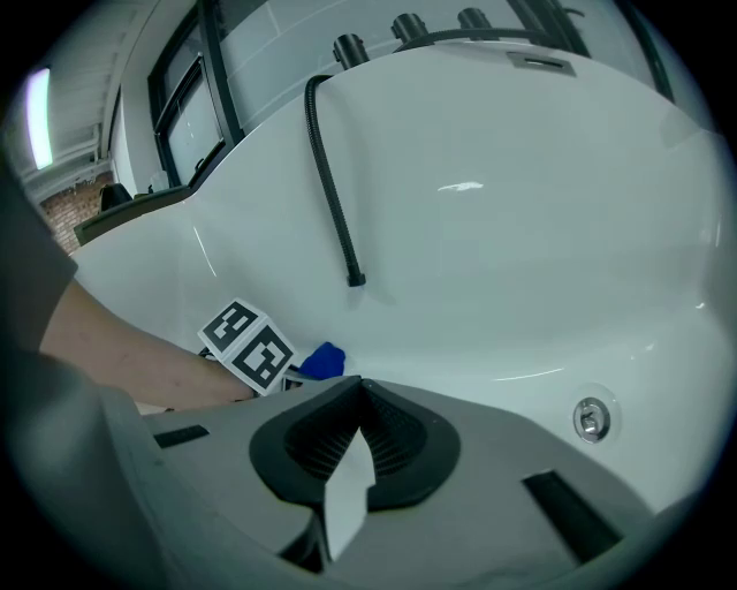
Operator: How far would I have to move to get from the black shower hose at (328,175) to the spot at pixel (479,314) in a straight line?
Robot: roughly 0.244 meters
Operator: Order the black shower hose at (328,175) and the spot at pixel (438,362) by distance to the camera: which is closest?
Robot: the black shower hose at (328,175)
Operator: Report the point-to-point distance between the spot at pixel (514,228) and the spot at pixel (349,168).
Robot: roughly 0.200 meters
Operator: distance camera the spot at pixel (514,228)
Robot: roughly 0.150 meters
